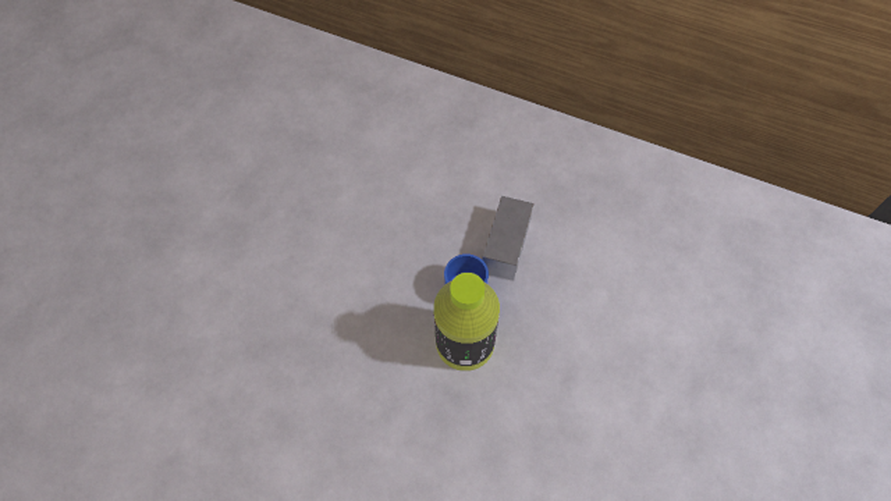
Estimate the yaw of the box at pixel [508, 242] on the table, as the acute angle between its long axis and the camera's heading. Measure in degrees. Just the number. 18
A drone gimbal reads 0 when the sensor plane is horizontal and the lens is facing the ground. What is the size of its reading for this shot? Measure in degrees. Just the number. 29
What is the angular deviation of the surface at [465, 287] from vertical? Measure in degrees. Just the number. 90
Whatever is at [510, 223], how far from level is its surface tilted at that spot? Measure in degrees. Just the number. 0
